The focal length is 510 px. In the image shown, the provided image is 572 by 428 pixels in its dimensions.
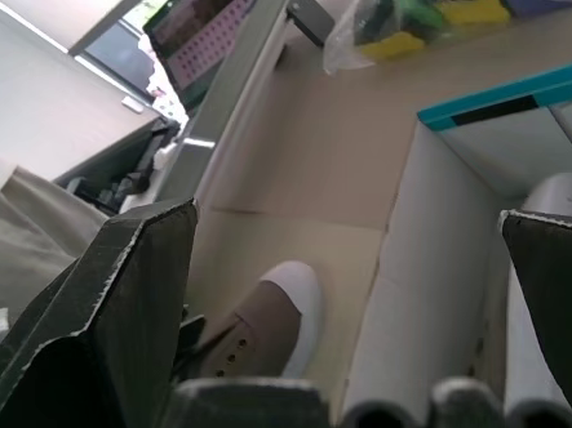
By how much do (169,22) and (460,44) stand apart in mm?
734

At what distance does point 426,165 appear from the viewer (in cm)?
28.2

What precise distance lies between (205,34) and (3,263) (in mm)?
560

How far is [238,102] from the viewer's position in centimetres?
55.3

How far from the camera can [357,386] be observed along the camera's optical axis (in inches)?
9.40

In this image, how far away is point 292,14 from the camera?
618mm

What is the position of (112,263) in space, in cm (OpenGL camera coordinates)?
(-2.3, -0.6, -6.9)

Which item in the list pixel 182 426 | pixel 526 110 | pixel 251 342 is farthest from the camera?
pixel 251 342

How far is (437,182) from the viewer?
0.936 ft

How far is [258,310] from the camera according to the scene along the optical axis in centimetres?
37.1

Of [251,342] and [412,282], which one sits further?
[251,342]

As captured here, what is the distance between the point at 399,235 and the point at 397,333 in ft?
0.16

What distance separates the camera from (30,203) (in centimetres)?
98.1

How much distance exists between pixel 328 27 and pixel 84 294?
2.080ft

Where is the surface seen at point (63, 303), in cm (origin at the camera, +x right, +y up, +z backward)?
(-2.7, -1.1, -6.3)

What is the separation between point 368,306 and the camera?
9.76 inches

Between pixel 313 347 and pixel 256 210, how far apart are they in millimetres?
197

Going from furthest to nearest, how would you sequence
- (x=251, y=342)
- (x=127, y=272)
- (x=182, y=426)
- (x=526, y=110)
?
(x=251, y=342), (x=526, y=110), (x=127, y=272), (x=182, y=426)

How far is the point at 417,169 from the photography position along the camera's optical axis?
277 millimetres

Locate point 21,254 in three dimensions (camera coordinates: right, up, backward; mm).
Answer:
(-475, -73, -944)

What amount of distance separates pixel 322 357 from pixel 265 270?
0.12m

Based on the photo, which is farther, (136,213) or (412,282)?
(412,282)

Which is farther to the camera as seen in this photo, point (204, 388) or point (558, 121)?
point (558, 121)
